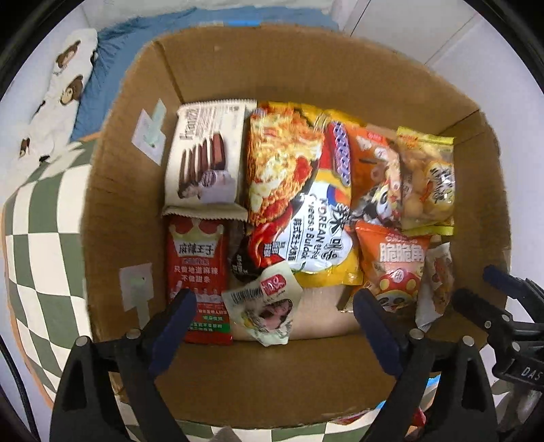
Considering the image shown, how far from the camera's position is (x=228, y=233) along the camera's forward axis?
6.74 inches

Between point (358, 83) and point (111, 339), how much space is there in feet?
0.86

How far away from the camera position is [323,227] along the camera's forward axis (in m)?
0.15

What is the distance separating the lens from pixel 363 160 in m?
0.16

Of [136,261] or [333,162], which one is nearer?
[136,261]

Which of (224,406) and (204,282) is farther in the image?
(204,282)

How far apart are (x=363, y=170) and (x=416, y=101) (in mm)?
104

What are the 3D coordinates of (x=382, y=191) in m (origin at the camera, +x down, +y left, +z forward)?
(-0.033, -0.091, 0.157)

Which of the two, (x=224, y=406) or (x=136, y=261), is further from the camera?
(x=136, y=261)

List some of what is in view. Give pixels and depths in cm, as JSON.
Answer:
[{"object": "small white packet", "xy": [265, 306], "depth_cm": 14.9}]

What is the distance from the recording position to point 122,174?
0.10 meters

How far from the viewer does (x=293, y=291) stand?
15.2cm

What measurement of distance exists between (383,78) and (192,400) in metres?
0.28

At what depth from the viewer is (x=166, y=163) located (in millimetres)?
157

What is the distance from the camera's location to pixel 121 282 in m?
0.10

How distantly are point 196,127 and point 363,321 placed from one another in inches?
7.25

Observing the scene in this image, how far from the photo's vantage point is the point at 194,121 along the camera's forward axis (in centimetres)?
15.3

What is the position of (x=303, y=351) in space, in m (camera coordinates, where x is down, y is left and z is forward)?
(0.105, -0.026, 0.158)
